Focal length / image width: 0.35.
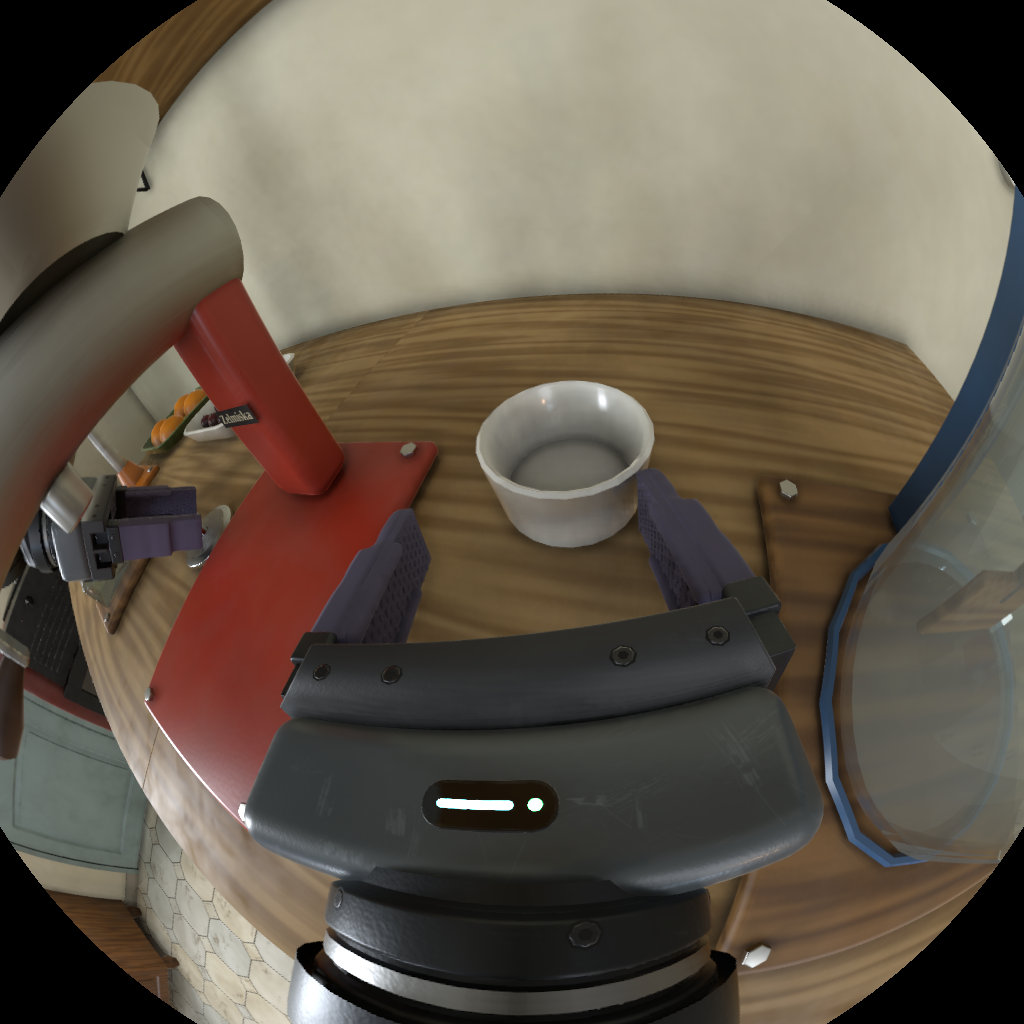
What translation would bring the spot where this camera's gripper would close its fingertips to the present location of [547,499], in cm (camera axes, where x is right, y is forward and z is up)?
(0.7, -1.2, 0.7)

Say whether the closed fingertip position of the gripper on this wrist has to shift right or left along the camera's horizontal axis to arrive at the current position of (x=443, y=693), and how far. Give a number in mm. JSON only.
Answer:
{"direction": "left", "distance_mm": 18}

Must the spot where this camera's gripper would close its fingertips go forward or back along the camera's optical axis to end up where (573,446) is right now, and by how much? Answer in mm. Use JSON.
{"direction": "forward", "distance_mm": 54}

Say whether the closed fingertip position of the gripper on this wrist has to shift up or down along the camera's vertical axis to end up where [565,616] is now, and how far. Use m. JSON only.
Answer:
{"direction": "down", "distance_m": 0.043}

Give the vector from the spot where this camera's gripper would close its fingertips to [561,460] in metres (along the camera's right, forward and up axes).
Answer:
(0.022, 0.049, 0.032)

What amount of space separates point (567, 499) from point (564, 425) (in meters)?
0.081

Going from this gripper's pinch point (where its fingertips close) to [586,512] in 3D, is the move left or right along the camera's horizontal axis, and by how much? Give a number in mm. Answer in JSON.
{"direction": "right", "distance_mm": 24}

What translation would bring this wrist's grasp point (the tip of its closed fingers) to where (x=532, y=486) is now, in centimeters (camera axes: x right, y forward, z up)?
(0.5, 4.1, 1.6)

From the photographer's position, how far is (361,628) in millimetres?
93

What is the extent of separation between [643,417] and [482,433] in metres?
0.077

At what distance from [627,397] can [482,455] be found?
78mm

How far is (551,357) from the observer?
289 mm

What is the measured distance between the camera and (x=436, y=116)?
218 millimetres

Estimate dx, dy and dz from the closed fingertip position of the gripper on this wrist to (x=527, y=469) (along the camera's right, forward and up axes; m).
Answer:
(0.002, 0.050, 0.026)

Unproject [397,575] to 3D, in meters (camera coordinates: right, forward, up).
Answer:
(-0.042, 0.127, -0.023)

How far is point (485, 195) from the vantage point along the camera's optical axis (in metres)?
0.300

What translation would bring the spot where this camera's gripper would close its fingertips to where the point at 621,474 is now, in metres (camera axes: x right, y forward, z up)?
(0.037, -0.014, 0.017)

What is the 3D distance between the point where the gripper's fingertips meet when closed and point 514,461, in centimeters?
6.0

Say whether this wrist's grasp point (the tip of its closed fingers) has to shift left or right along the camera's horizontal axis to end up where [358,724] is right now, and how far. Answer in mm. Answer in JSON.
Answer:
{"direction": "left", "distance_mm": 35}

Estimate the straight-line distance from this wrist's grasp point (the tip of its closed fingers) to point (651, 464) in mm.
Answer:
89
